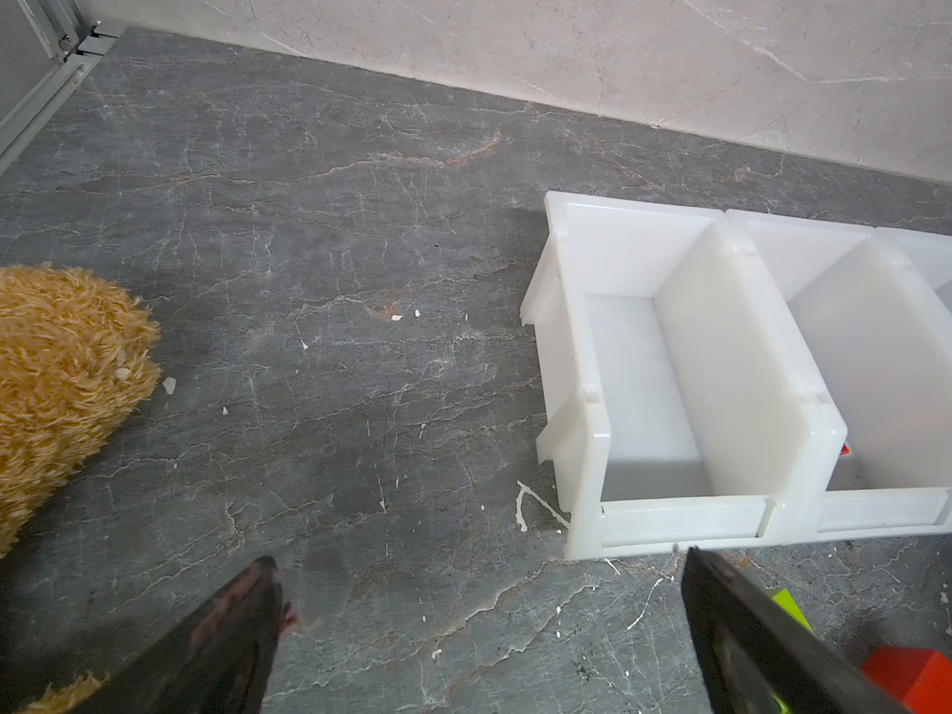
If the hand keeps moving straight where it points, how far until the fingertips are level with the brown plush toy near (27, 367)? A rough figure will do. 6 cm
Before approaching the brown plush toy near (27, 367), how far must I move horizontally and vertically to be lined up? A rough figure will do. 16 cm to the left, then 2 cm up
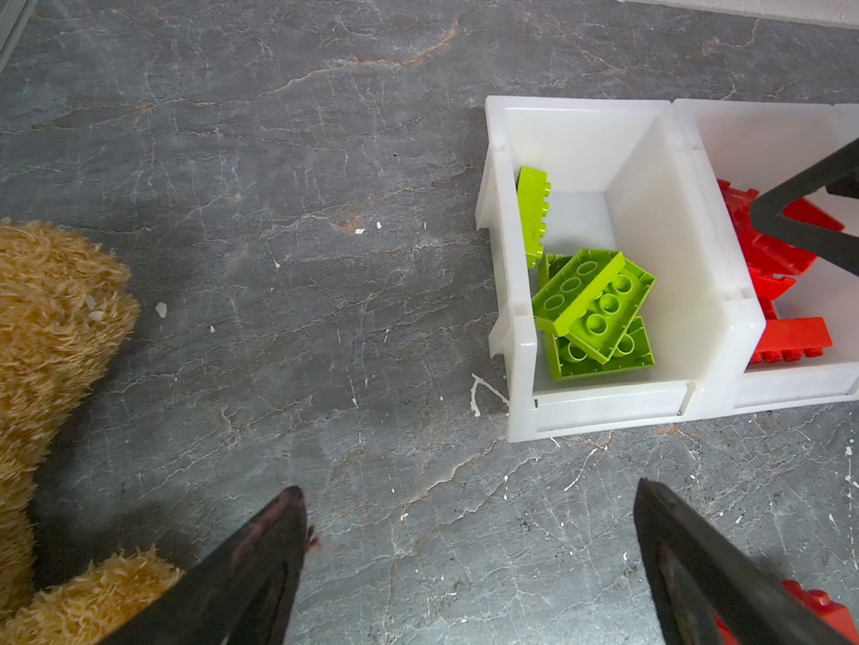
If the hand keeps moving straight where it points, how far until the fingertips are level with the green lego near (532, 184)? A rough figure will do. 19 cm
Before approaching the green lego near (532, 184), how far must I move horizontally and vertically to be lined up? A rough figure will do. 4 cm to the right, then 5 cm up
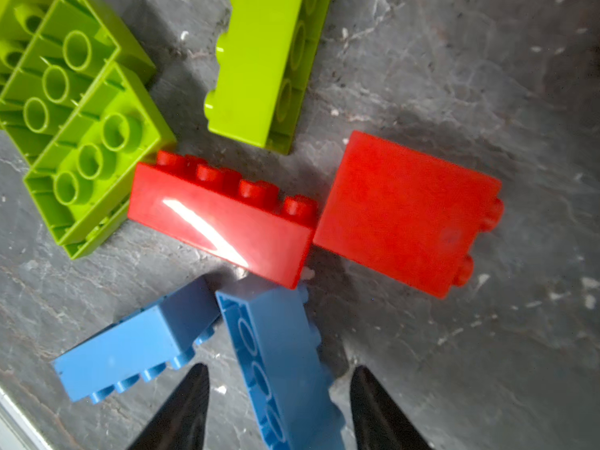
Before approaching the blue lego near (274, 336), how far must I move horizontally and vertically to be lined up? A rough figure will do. 0 cm to the left, then 2 cm up
